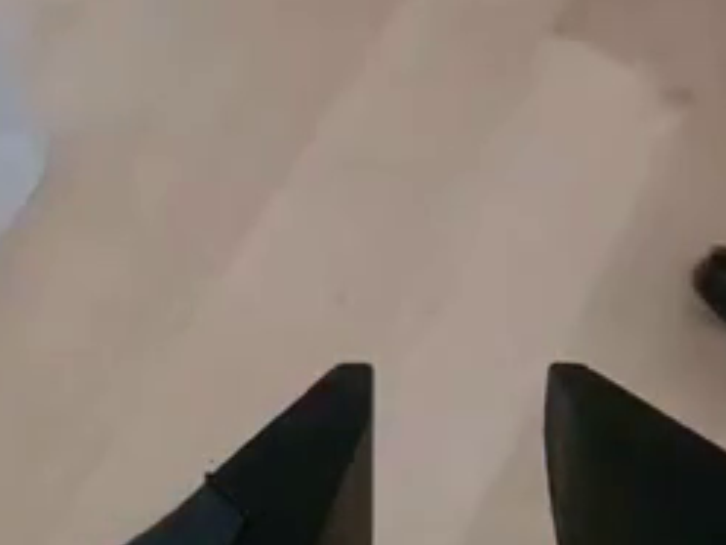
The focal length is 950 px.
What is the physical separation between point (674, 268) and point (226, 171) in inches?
5.26

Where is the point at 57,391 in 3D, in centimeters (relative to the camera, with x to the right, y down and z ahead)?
(-8.6, 3.3, 26.7)

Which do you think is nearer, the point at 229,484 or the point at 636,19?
the point at 229,484

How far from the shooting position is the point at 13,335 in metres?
0.275

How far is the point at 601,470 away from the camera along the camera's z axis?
0.084 m

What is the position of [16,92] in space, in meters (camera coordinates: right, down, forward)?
(-0.113, -0.059, 0.308)

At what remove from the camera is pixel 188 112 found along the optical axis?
298 millimetres

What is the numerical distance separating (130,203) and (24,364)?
0.185 feet

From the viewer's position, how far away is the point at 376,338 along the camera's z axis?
26.3cm

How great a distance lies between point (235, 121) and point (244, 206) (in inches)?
1.18

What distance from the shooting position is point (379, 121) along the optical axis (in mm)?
290

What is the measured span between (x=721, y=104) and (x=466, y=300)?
0.098 meters

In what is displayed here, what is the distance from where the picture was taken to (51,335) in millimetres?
274

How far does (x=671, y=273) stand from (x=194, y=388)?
0.444 feet

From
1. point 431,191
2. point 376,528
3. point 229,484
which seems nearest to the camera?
point 229,484

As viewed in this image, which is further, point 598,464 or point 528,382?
point 528,382

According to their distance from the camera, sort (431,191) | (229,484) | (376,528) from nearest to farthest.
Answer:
(229,484) < (376,528) < (431,191)

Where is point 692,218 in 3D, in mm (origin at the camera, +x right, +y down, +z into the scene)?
(93, -15, 267)

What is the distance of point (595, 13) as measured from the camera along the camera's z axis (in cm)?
29.6

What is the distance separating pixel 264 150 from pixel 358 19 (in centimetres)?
5.5

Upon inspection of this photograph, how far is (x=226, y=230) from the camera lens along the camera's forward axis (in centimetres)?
28.1

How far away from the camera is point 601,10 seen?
29.6 cm
